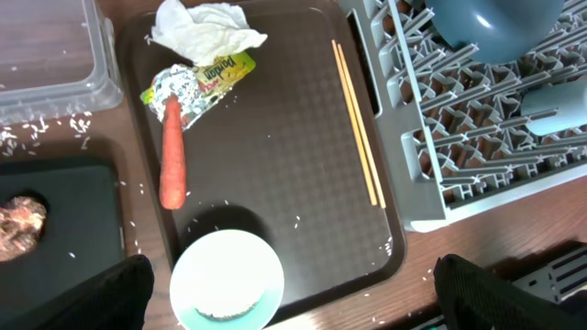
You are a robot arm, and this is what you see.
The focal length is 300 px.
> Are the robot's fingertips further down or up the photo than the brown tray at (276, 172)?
Down
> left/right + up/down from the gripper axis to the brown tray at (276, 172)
Left: 2.5 cm / down: 10.7 cm
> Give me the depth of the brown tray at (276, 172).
38.7 cm
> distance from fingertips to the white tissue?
34.6 cm
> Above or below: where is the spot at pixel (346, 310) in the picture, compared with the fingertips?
Below
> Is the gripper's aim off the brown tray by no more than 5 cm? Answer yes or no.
No
